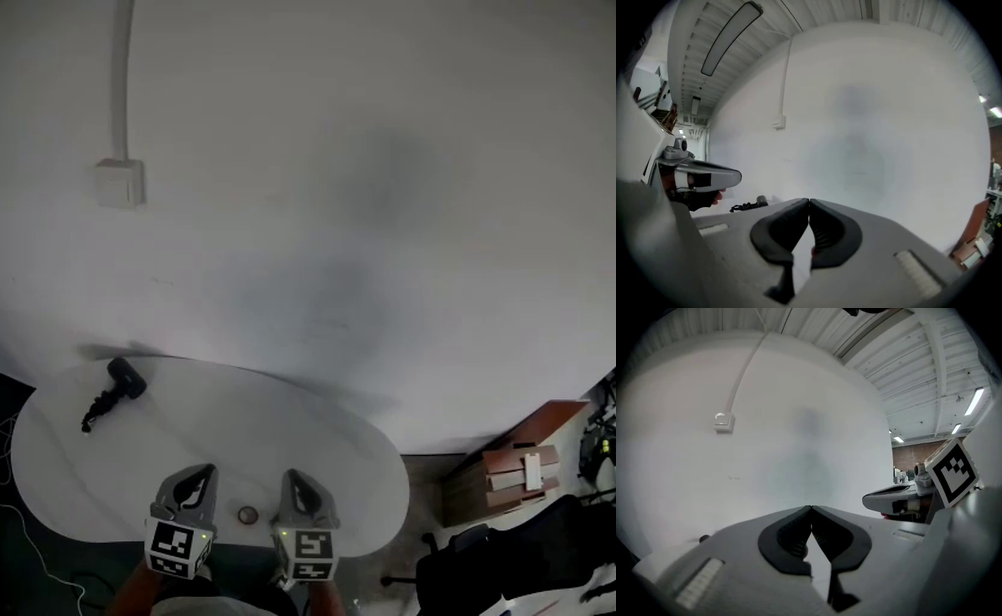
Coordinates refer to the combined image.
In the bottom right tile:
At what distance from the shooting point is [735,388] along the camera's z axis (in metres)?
0.365

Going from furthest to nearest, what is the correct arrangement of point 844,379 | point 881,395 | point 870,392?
point 881,395, point 870,392, point 844,379

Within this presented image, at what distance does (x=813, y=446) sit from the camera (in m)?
0.563

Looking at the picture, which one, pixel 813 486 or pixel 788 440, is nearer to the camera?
pixel 788 440

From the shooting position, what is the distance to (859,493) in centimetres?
74.0

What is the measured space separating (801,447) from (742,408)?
0.397 meters

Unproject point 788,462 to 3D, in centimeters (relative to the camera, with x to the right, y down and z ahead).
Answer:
(-11.1, 0.0, 49.3)

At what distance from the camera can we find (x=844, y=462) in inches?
26.41

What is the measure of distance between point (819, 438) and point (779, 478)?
34.7 cm

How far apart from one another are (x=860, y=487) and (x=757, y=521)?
0.857 metres

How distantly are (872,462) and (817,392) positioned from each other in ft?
2.747

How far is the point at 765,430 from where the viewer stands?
1.462ft

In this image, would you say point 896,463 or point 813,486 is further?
point 896,463

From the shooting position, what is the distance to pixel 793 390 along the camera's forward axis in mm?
524

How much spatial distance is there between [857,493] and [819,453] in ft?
1.672

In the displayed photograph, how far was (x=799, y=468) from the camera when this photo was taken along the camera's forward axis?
0.521m

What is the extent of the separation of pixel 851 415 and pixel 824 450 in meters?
0.481

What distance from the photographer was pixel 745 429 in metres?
0.404

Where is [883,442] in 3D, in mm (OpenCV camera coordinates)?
(1008, -269, 1045)

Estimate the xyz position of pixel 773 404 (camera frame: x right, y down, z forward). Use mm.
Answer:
(-202, -331, 468)

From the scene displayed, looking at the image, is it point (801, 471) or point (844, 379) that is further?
point (844, 379)

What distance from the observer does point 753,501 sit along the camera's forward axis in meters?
0.402

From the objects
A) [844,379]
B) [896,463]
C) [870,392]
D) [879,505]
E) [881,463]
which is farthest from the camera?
[896,463]
